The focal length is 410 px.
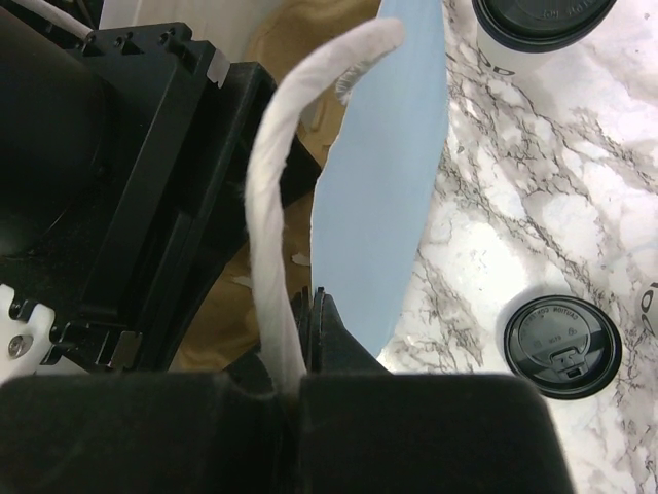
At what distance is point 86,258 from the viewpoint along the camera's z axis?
0.09 metres

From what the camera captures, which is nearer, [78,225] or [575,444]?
[78,225]

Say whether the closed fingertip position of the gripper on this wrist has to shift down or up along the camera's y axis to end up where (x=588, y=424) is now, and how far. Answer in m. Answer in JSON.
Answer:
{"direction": "down", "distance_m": 0.145}

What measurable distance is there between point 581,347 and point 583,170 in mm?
158

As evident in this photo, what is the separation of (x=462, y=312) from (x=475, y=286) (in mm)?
28

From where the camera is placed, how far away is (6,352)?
0.10 metres

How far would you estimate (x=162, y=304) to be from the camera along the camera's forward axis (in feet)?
0.35

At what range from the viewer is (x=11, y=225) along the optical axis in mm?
89

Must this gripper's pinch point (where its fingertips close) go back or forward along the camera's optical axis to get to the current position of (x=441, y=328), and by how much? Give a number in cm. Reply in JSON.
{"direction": "forward", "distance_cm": 25.0}

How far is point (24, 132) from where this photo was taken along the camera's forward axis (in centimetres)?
8.0

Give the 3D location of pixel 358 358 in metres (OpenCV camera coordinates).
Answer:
(0.006, 0.023, 0.087)

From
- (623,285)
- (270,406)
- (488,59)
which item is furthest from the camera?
(623,285)

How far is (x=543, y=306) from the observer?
36.5cm

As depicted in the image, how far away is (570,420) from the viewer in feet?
1.24

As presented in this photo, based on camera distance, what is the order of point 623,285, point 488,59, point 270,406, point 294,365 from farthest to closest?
1. point 623,285
2. point 488,59
3. point 294,365
4. point 270,406

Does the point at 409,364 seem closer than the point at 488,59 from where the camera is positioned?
No

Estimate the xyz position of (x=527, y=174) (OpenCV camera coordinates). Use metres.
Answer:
(0.180, -0.068, 0.368)

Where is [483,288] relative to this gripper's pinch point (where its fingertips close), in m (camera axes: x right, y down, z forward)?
(0.152, 0.018, 0.237)

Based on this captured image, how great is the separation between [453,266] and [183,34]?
0.33 metres

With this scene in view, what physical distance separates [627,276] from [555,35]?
225 millimetres

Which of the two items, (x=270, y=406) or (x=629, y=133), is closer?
(x=270, y=406)

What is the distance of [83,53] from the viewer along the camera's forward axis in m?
0.12

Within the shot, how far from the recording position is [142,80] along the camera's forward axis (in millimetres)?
101

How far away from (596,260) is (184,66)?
0.38m

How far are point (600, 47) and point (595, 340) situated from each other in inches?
10.03

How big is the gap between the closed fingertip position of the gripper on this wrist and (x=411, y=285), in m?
0.27

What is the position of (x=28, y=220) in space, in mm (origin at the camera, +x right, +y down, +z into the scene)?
(-68, -6, 90)
